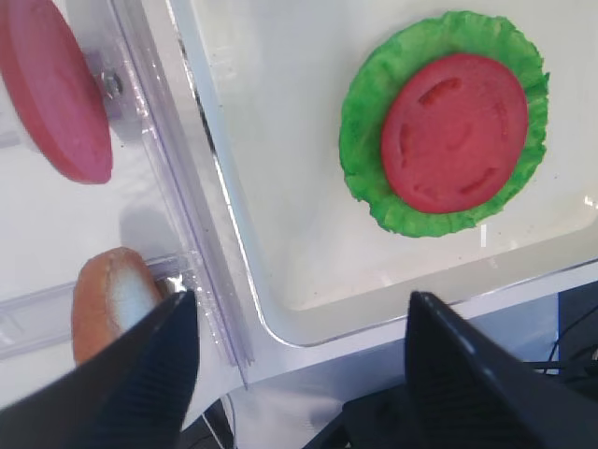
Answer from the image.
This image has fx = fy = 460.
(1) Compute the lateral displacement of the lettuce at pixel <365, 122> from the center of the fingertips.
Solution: 3.5 centimeters to the right.
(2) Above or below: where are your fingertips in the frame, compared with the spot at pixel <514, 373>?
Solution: Above.
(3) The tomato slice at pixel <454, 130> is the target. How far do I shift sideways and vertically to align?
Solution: 8.1 centimeters to the right / 1.8 centimeters up.
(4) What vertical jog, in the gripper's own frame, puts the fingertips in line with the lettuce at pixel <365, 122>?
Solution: 2.3 centimeters up.
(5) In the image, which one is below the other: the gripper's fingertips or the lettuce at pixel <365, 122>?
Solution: The gripper's fingertips.
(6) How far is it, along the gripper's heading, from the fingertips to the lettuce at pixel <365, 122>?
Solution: 13.5 centimeters.
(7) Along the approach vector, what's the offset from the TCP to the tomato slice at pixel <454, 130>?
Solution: 13.4 centimeters.
